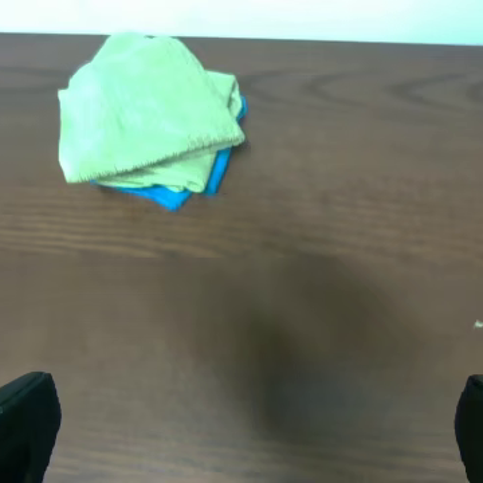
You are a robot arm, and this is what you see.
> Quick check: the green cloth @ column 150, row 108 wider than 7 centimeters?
yes
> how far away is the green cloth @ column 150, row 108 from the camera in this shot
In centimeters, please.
I'd estimate 40.7 centimeters.
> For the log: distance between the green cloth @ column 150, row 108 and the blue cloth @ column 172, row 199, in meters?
Best guess: 0.088 meters.
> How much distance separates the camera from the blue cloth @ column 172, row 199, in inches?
Approximately 17.0 inches.
